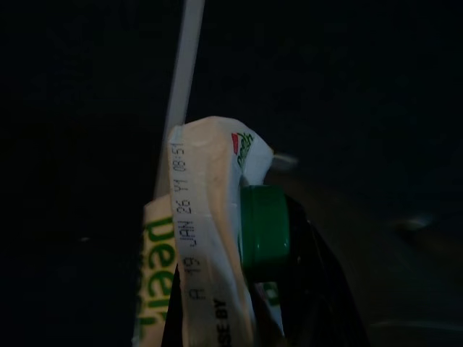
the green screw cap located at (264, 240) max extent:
25 millimeters.
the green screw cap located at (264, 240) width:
12 millimeters.
